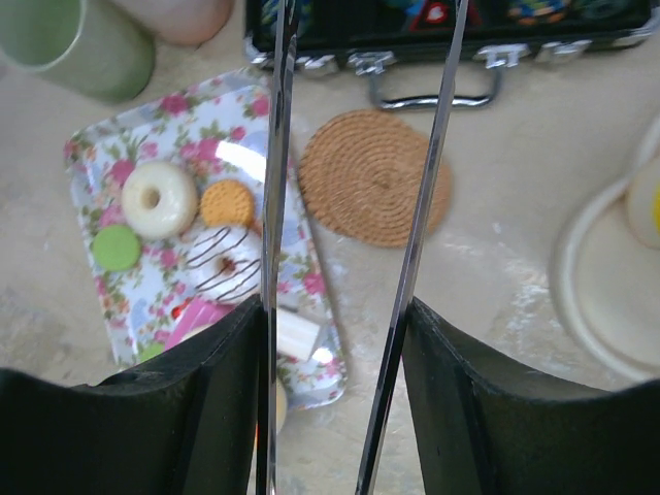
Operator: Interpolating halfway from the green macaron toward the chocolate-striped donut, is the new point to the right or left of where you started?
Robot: right
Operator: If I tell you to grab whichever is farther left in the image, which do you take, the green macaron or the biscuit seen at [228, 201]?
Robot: the green macaron
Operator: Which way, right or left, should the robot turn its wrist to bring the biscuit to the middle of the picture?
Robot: left
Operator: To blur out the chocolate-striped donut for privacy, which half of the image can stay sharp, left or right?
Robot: right
